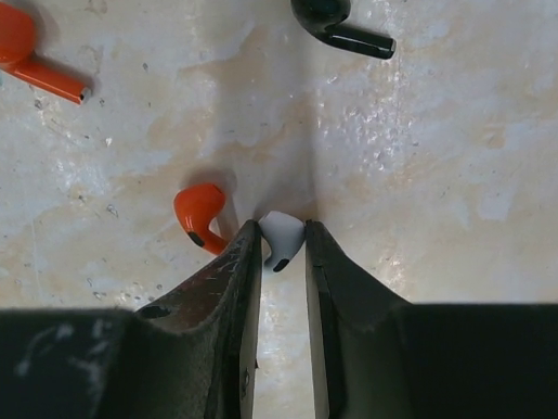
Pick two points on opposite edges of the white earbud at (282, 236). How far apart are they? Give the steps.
Real size ≈ 1.9 cm
Endpoints: (279, 212), (287, 264)
Size in pixels = √((287 − 279)² + (264 − 212)²) = 53 px
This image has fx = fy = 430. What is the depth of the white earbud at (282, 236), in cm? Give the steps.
Depth = focal length × real size / size in pixels = 430 × 1.9 / 53 = 15.4 cm
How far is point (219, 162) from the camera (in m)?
0.138
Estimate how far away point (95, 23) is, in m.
0.116
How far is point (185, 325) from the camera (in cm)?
3.9
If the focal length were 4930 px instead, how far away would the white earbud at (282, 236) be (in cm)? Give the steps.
Depth = focal length × real size / size in pixels = 4930 × 1.9 / 53 = 176.7 cm
